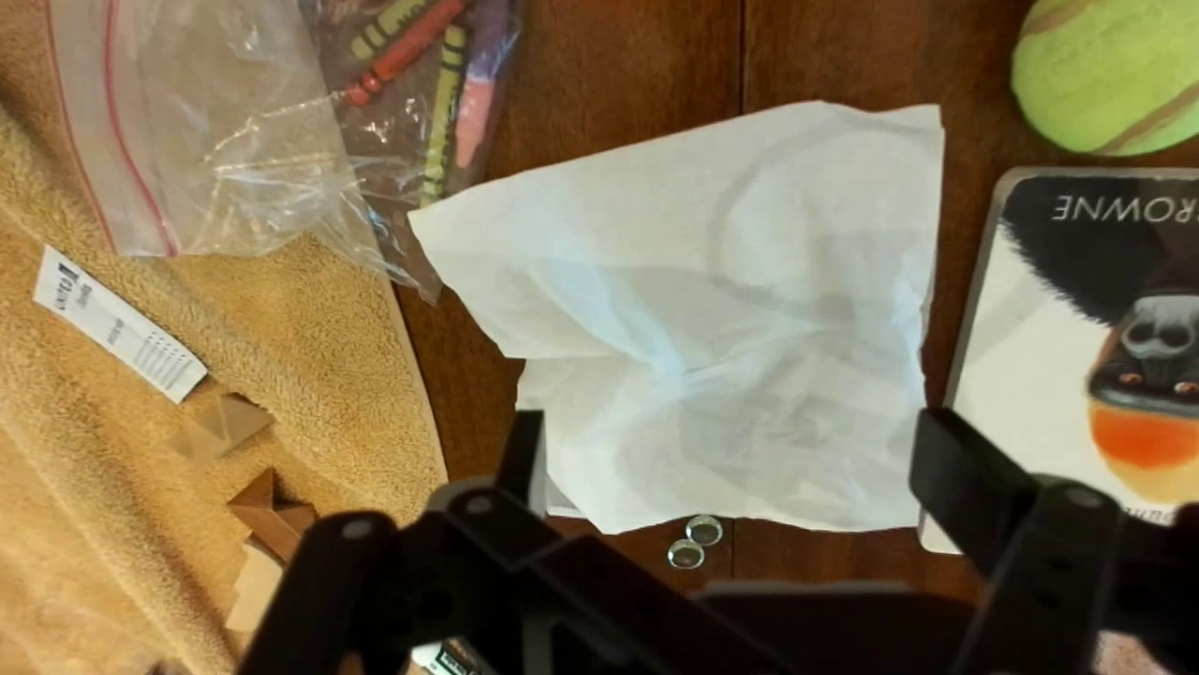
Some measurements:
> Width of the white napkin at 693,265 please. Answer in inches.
7.2 inches.
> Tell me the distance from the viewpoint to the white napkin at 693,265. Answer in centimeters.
27.6 centimeters.
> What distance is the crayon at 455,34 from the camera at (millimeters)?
254 millimeters.
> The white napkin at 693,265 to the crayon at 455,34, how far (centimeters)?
12.5 centimeters.
